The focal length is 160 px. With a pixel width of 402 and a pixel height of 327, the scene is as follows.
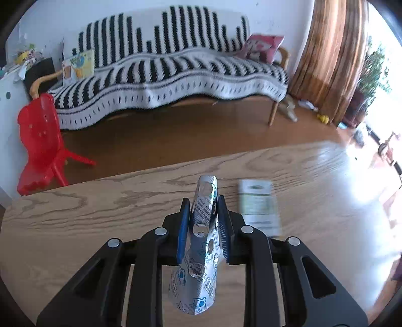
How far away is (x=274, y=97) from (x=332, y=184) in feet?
2.673

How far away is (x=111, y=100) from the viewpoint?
0.609 meters

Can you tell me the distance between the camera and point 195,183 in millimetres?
262

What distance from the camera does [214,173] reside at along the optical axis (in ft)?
0.912

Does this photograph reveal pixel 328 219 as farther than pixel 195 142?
No

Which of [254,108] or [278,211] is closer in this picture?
[278,211]

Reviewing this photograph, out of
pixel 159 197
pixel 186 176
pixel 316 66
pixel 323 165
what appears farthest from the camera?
pixel 316 66

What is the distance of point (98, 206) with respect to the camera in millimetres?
216

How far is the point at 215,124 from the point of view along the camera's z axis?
1151 millimetres

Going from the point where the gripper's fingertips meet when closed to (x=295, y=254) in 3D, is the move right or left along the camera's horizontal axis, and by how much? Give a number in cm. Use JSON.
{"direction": "right", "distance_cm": 4.2}

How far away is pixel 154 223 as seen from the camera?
21.1cm

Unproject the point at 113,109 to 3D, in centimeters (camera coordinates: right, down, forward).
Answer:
(-43.6, -26.4, 64.1)

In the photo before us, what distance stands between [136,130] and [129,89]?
1.691 feet

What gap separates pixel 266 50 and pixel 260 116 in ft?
2.028

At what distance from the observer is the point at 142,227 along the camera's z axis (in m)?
0.204

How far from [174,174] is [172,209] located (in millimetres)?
66

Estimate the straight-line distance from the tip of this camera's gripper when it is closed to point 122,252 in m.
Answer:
0.083

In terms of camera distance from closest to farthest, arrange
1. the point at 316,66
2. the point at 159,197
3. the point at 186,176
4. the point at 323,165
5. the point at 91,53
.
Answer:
the point at 159,197, the point at 186,176, the point at 323,165, the point at 91,53, the point at 316,66

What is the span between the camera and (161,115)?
4.039 feet

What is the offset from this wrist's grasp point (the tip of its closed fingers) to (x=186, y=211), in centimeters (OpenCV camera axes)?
(-1.0, -0.4, -3.5)

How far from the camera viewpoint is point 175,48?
91.8 centimetres

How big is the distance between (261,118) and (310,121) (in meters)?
0.679

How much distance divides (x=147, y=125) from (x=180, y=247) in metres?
1.191

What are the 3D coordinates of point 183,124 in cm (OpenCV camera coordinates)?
(-13.7, -29.2, 114.4)

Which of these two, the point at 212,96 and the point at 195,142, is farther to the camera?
the point at 195,142

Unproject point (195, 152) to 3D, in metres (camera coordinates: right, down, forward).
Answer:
(-0.040, -0.068, 0.956)

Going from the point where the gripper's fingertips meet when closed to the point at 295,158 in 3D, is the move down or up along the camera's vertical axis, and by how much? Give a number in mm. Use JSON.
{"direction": "up", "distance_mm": 44}
